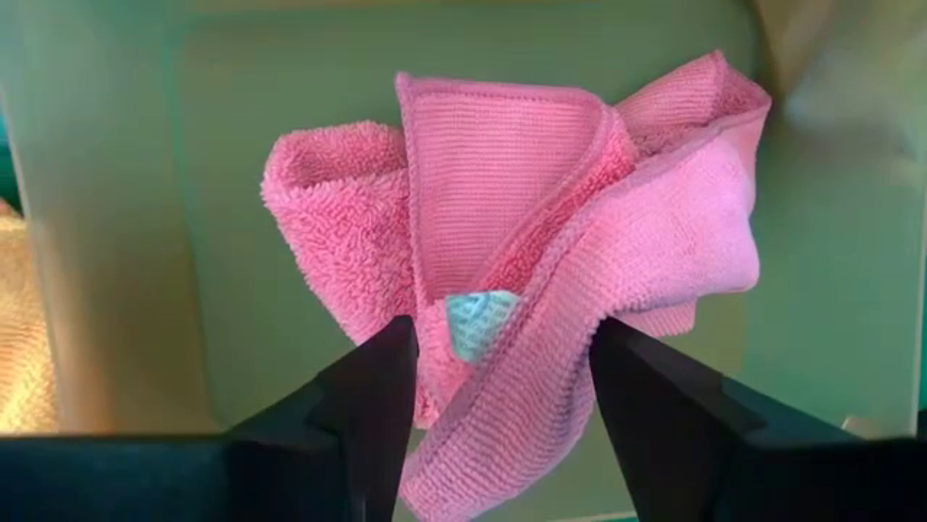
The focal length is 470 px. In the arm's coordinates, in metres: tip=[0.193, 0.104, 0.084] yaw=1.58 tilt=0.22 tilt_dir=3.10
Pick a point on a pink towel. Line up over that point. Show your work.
Pink towel: pixel (523, 231)
Spot straight below the gripper: (507, 339)
Offset right in the image ~ 0.011 m
Offset up in the image ~ 0.021 m
Image right, in the arm's axes = (cos(yaw), sin(yaw)) = (cos(1.58), sin(1.58)) = (-0.009, 1.000)
Image up, in the arm's axes = (-sin(yaw), cos(yaw)) = (-1.000, -0.009)
Move = offset right * image right + offset up * image up = 0.011 * (-0.009, 1.000) + 0.021 * (-1.000, -0.009) = (-0.021, 0.011) m
Goal = tip + move = (0.193, 0.104) + (-0.021, 0.011) = (0.172, 0.115) m
Length of the move = sqrt((-0.021)**2 + 0.011**2) = 0.024 m
Lined up before moving (within 0.02 m)? 0.024 >= 0.02, so no
